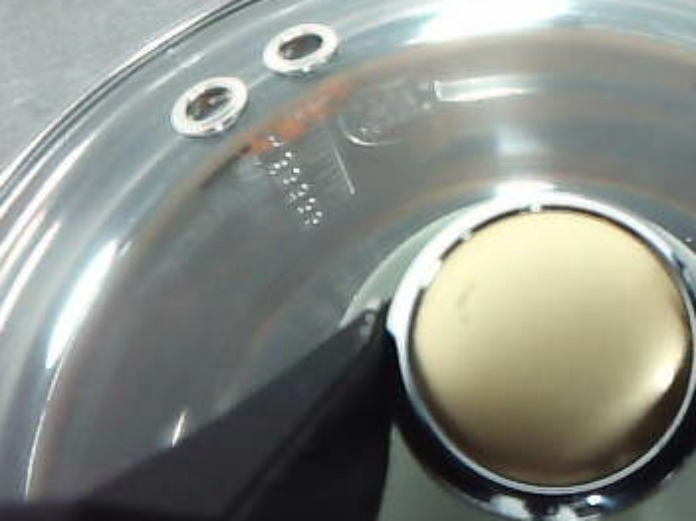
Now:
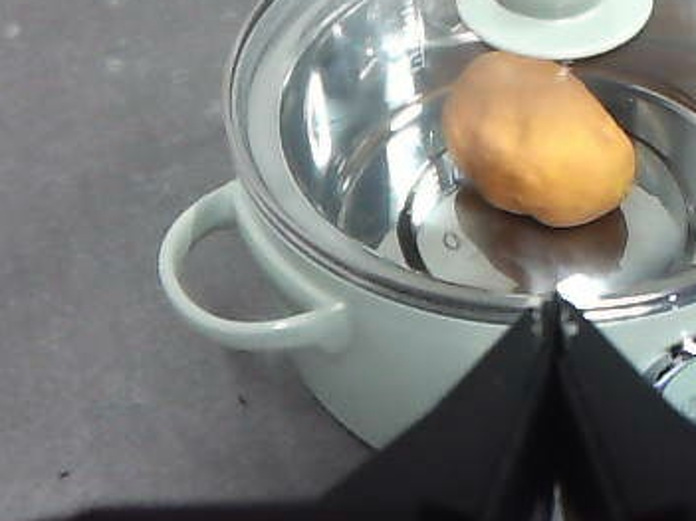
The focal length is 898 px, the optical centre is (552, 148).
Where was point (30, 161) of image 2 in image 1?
out of view
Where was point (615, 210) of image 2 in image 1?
hidden
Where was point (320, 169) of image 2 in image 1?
hidden
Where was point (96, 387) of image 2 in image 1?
out of view
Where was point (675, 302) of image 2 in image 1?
out of view
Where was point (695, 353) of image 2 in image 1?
out of view
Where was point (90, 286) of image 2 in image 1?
out of view
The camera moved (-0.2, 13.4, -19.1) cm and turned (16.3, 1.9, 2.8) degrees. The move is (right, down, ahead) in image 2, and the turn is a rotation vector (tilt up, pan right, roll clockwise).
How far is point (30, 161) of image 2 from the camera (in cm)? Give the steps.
In image 1: out of view, so can't triangulate
Estimated depth ≈ 49.5 cm
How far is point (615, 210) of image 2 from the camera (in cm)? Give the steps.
In image 1: hidden, so can't triangulate
Estimated depth ≈ 43.0 cm
